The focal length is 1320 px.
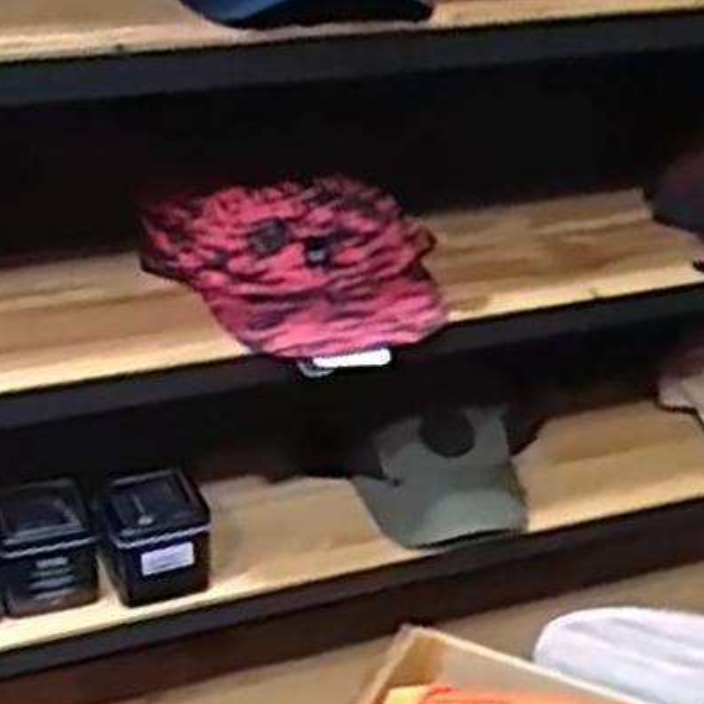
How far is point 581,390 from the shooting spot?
4.246 ft

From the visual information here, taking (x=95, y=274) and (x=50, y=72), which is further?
(x=95, y=274)

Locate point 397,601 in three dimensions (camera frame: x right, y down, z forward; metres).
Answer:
(0.049, 0.265, 1.386)

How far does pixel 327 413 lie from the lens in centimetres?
122.4

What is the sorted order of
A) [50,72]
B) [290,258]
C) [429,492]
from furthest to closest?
[429,492] → [290,258] → [50,72]

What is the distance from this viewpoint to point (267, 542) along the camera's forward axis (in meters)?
1.163

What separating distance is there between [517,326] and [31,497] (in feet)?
1.413

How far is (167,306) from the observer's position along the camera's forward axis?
39.56 inches

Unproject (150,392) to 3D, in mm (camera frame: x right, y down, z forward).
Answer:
(-143, 29, 943)

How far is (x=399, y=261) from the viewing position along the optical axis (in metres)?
1.046

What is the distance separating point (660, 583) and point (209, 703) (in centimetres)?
53.9

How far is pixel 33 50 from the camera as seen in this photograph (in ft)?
2.653

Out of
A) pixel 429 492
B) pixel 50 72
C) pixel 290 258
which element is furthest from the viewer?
pixel 429 492

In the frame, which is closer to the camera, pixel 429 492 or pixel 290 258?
pixel 290 258

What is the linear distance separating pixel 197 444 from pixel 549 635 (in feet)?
1.209

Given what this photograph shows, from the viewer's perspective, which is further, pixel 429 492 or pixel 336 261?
pixel 429 492

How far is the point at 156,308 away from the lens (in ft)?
3.297

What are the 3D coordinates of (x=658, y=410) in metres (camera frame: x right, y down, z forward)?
(0.312, 0.060, 1.335)

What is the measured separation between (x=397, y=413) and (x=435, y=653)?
228 mm

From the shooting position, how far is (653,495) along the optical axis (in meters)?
1.258

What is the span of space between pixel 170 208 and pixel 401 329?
194 millimetres

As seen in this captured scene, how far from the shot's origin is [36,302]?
39.90 inches

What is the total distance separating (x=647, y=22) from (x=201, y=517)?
503mm
